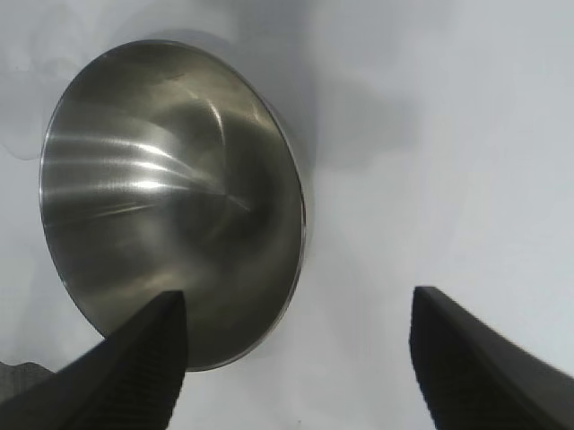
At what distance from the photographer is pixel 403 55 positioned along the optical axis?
1.030 ft

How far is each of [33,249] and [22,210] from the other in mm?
40

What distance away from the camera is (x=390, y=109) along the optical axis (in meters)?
0.32

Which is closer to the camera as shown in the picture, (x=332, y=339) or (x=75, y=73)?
(x=332, y=339)

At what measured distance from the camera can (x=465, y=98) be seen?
302mm

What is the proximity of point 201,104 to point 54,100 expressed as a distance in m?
0.17

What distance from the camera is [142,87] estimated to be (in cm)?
32.5

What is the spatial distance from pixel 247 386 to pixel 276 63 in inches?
10.17

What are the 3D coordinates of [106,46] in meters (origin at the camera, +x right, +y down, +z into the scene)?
(-0.159, -0.137, 0.401)

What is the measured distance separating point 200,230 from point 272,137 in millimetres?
96

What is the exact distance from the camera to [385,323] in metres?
0.33

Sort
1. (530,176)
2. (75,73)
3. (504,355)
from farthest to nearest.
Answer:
(75,73), (530,176), (504,355)

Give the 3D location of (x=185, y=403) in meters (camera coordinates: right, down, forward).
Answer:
(-0.091, 0.173, 0.403)

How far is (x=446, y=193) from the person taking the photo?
0.31 metres

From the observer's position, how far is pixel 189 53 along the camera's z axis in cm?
28.5

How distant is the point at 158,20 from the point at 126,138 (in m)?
0.11

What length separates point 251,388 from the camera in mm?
376

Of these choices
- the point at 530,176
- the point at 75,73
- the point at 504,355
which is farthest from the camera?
the point at 75,73

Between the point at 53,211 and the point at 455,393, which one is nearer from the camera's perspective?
the point at 455,393

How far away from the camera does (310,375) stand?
14.00 inches

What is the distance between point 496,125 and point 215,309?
0.759ft

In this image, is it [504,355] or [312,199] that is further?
[312,199]

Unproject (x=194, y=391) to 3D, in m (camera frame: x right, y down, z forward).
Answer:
(-0.083, 0.160, 0.398)
